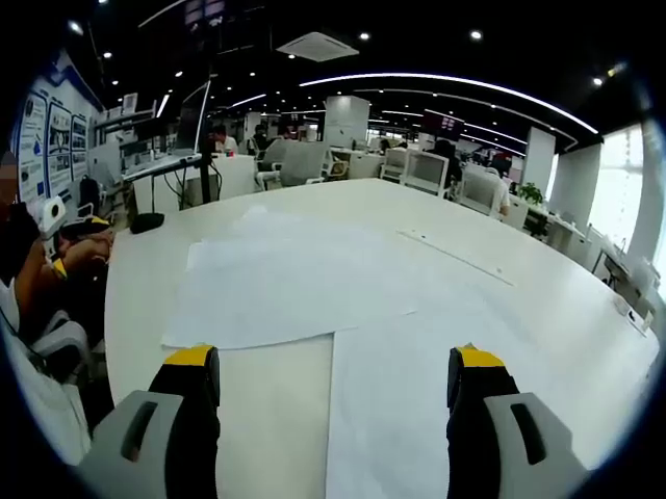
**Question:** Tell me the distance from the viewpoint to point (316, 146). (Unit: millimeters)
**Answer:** 2011

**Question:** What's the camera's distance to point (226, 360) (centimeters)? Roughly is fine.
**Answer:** 17

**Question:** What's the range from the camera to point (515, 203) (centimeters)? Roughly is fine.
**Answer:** 205

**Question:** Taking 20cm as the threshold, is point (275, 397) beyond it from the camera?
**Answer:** no

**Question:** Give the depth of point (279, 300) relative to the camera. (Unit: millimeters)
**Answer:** 255

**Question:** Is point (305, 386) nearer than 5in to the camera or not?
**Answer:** no

